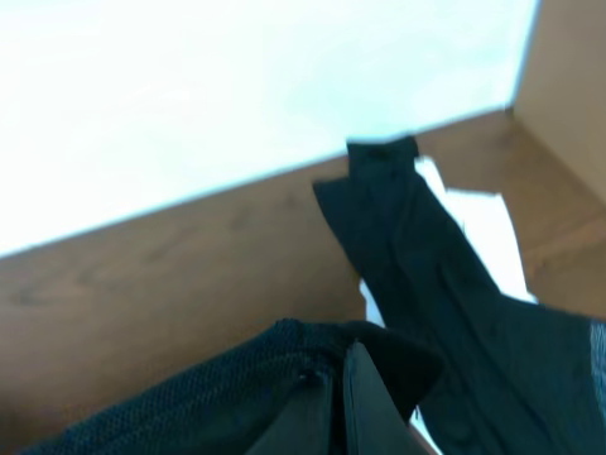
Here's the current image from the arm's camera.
Along the camera's viewing axis, the surface at [114, 99] is five hundred sixty-nine millimetres out.
Along the camera's viewing axis, the surface at [566, 389] is four hundred seventeen millimetres out.
Along the camera's viewing axis, the surface at [467, 346] is four hundred sixty millimetres out.
Along the camera's viewing axis, the surface at [317, 234] is six hundred thirty-seven millimetres out.
Along the camera's viewing axis, the surface at [166, 140] is six hundred thirty-four millimetres out.
Along the camera's viewing axis, the surface at [433, 242] is five hundred fifty-six millimetres out.
